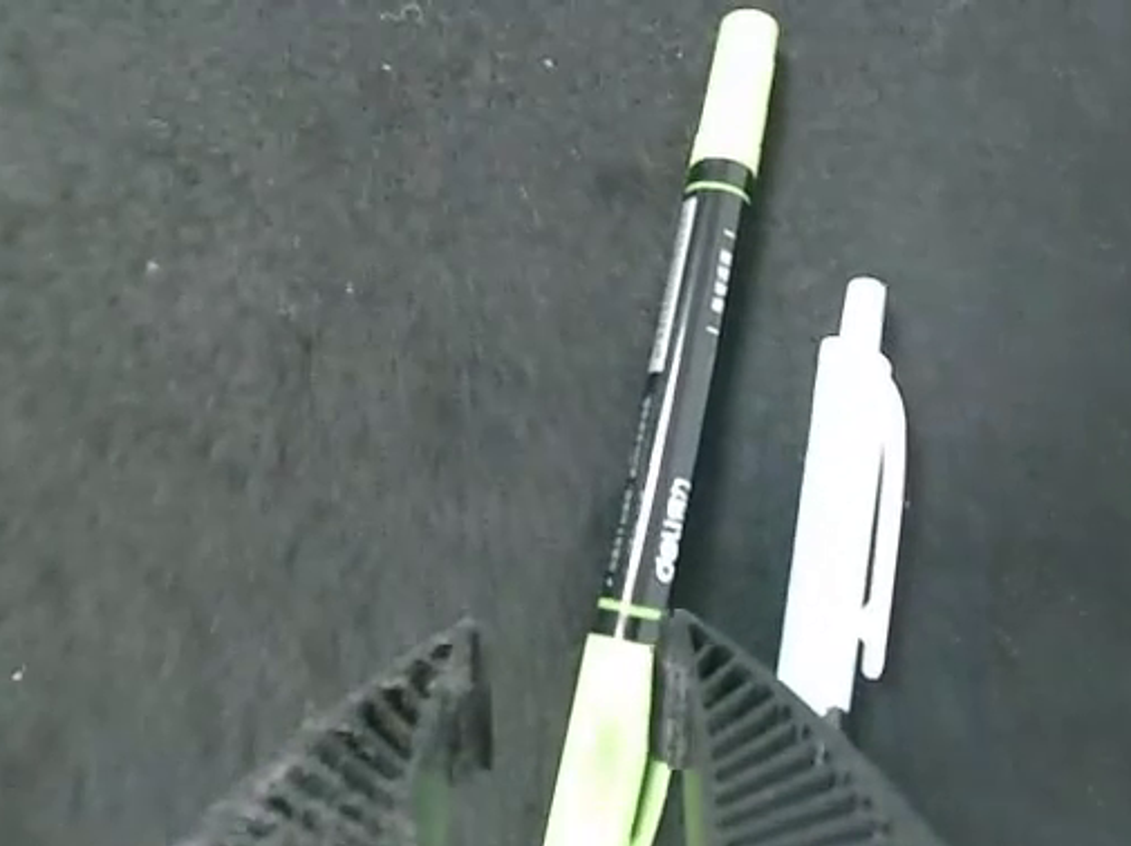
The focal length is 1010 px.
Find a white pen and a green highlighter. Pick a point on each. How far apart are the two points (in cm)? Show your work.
White pen: pixel (847, 515), depth: about 15.5 cm
Green highlighter: pixel (679, 356), depth: about 15.5 cm
Gap in the image plane: about 3.5 cm
Depth gap = 15.5 - 15.5 = 0.0 cm
Distance = sqrt(gap in the image plane^2 + depth gap^2) = sqrt(3.5^2 + 0.0^2) = 3.5 cm
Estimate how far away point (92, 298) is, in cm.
16.5
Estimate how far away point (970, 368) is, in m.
0.161
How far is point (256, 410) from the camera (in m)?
0.163
